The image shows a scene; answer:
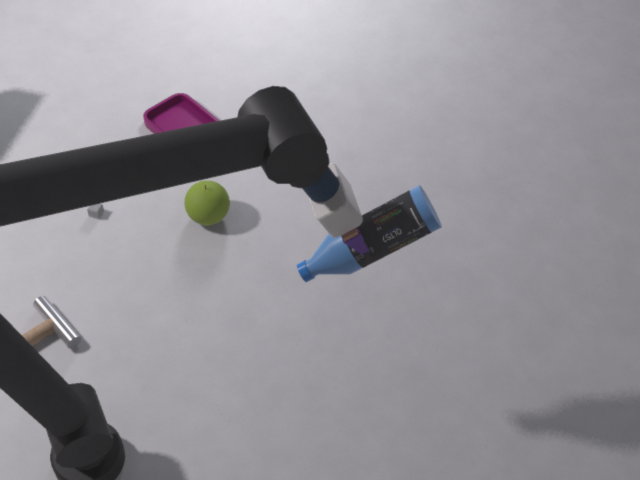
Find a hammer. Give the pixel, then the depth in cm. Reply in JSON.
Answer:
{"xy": [51, 325], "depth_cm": 156.6}

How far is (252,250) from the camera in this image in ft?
5.598

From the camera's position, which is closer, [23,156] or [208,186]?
[208,186]

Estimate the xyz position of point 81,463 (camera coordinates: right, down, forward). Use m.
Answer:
(-0.345, 0.324, 1.344)

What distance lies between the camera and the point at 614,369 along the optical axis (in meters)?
1.566

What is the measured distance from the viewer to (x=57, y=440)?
1303 mm

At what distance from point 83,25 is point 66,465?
44.47 inches

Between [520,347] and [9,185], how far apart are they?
37.33 inches

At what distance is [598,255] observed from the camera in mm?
1719

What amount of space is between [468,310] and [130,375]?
592 millimetres

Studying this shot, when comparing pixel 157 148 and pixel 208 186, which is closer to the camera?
pixel 157 148

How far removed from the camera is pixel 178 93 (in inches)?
76.24

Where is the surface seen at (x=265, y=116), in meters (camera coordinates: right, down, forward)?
(-0.066, -0.148, 1.116)

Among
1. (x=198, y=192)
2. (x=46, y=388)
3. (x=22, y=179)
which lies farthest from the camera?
(x=198, y=192)

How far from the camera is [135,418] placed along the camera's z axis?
4.878 feet

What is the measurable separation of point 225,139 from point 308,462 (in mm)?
600

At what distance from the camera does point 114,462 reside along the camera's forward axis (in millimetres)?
1401

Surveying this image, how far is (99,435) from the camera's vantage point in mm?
1309
